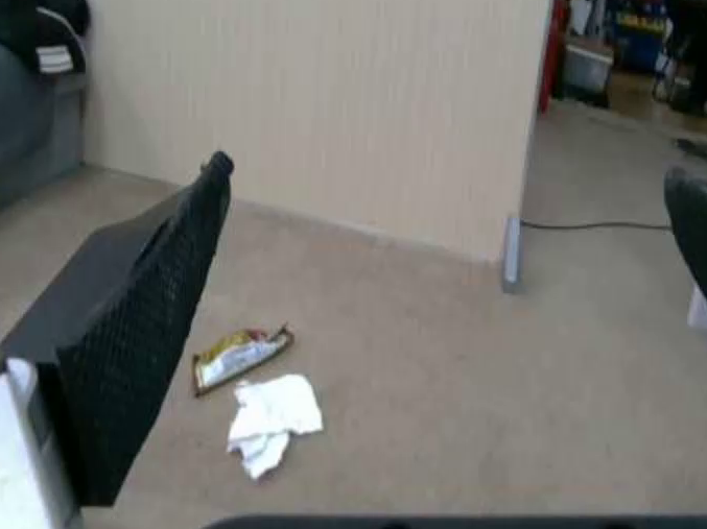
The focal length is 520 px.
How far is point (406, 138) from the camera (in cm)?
135.2
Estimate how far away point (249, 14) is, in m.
1.319
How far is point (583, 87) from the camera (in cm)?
405.1
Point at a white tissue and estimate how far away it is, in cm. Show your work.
Pixel: (277, 408)
Endpoints: (227, 449), (309, 383)
Size in pixels = √((309 - 227)² + (449 - 383)²) = 105 px
Actual size ≈ 15.7 cm
Distance from the camera = focal length · actual size / size in pixels = 520 · 15.7 / 105 = 77.8 cm
